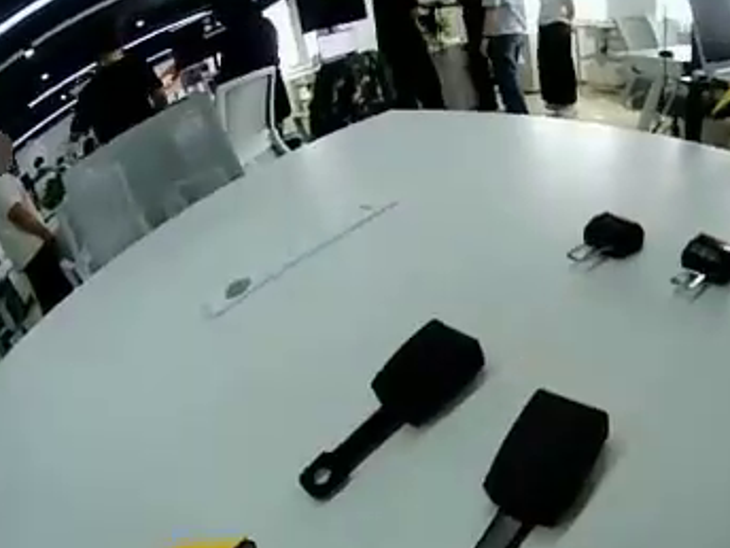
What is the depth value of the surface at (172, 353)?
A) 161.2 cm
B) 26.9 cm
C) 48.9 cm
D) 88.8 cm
C
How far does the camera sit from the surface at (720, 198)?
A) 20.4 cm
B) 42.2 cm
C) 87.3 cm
B
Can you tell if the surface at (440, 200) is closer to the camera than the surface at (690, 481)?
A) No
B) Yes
A
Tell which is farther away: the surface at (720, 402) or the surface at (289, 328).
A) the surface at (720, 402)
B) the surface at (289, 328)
B
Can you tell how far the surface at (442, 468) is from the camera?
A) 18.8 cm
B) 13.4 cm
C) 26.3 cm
C
